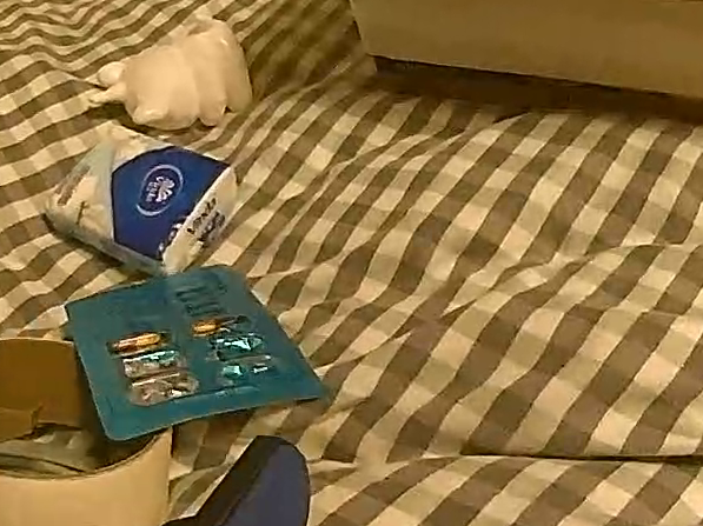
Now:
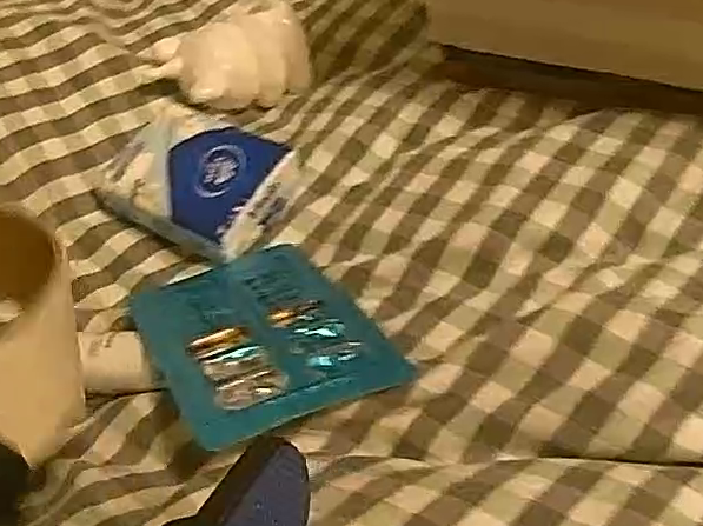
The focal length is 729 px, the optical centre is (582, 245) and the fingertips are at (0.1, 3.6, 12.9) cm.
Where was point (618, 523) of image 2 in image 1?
[531, 517]
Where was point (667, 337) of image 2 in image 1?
[583, 333]
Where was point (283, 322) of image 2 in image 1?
[206, 333]
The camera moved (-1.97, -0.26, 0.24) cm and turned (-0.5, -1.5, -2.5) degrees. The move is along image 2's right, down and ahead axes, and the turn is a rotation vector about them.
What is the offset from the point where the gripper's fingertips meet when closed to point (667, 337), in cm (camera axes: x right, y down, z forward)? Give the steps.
Match in image 1: (583, 333)
Lens distortion: small
With the camera's turn undone = (583, 333) rotated by (0.5, 1.5, 2.5) degrees = (598, 327)
Disparity in x = 598 − 667 = -69 px
Pixels from centre = 598 − 582 = 16 px
Depth = (focal length × move right − pixels from centre × move ahead) ÷ disparity = (729 × (-1.97) − 16 × 0.24) ÷ (-69) = (-1436.13 − 3.84) ÷ (-69) = -1439.97 ÷ (-69) = 20.9 cm
Right of the camera = (x − centre x) × depth ÷ focal length = (667 − 582) × 20.9 ÷ 729 = 2.4 cm
Down from the camera = (y − centre y) × depth ÷ focal length = (337 − 245) × 20.9 ÷ 729 = 2.6 cm
From the fingertips = (right, down, depth) − fingertips = (2.4, 2.6, 20.9) − (0.1, 3.6, 12.9) = (2.3, -1.0, 8.0) cm
Between the fingers? no
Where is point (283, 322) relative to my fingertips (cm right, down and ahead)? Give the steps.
Match in image 1: (206, 333)
Lens distortion: too large to triangulate
Depth ≈ 20.4 cm
Right of the camera ≈ -8.9 cm
Down from the camera ≈ 2.3 cm
From the fingertips = (right, down, depth) − fingertips = (-8.9, 2.3, 20.4) − (0.1, 3.6, 12.9) = (-9.0, -1.3, 7.5) cm
Between the fingers? no
